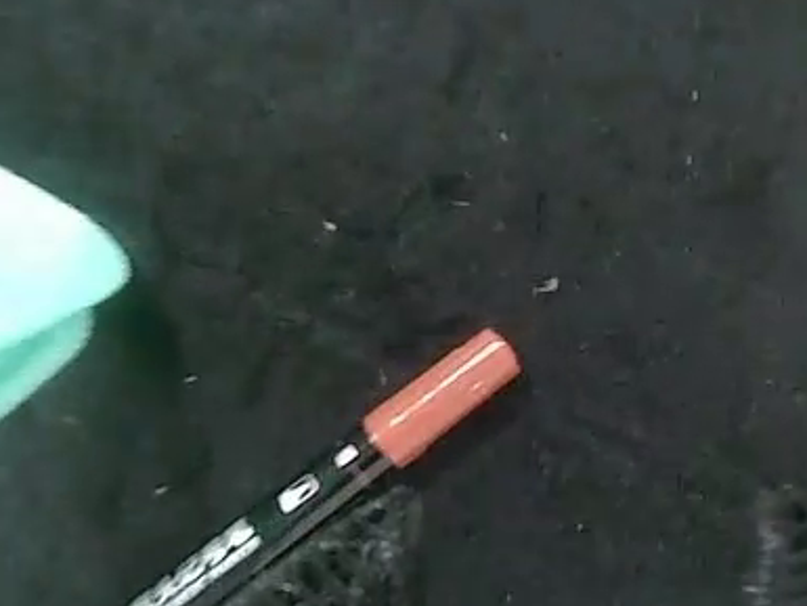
i need the depth for the orange cap seen at (474,370)
Around 6.0in.
Let me know the length of the orange cap seen at (474,370).
About 1.1in.
